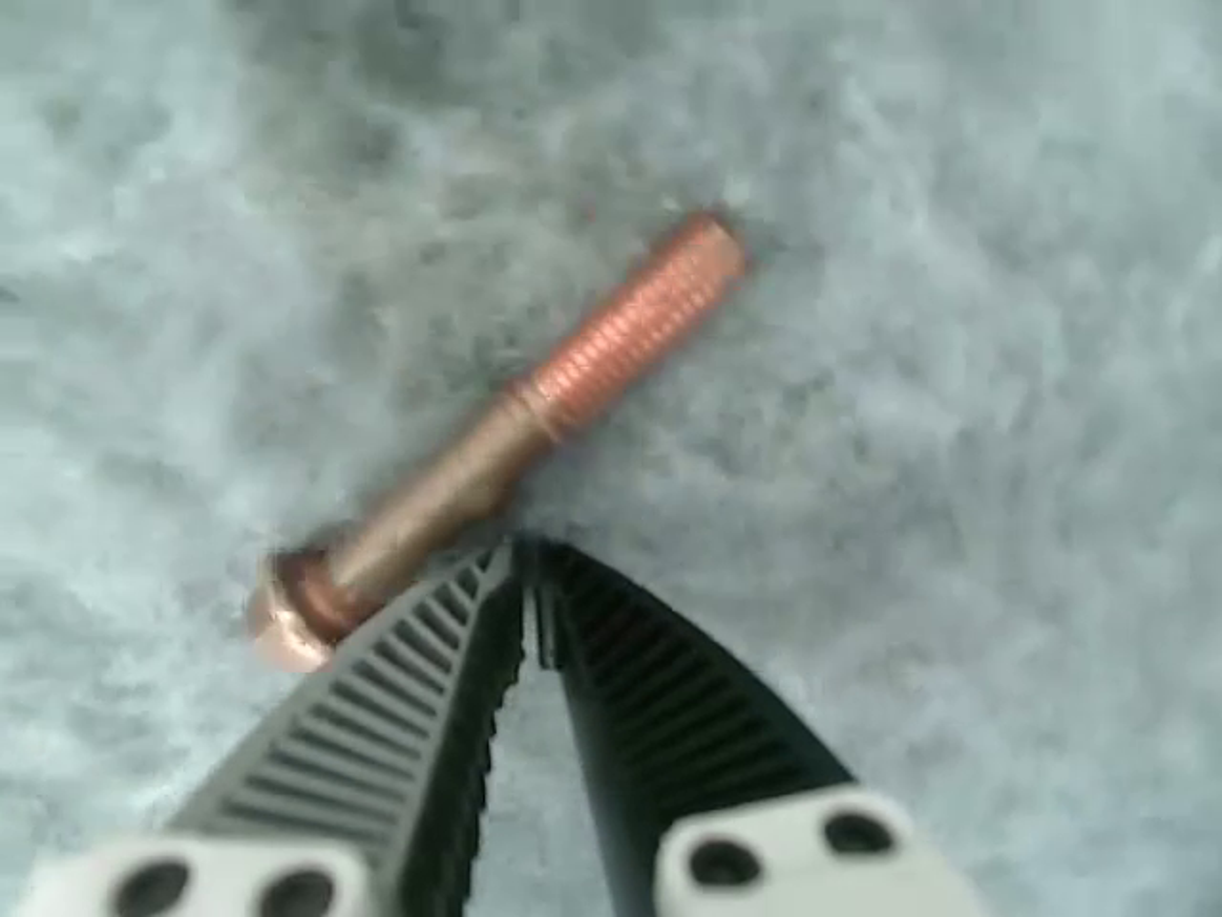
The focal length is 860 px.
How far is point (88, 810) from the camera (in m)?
0.135
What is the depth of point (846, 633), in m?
0.125
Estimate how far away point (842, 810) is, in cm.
7.6
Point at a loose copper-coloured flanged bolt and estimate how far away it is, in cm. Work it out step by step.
Location: (506, 430)
Edges: (259, 641), (726, 226)
Size in the image = sqrt((726 - 259)**2 + (641 - 226)**2) = 625 px
Actual size ~ 7.9 cm
Distance = focal length * actual size / size in the image = 860 * 7.9 / 625 = 10.9 cm
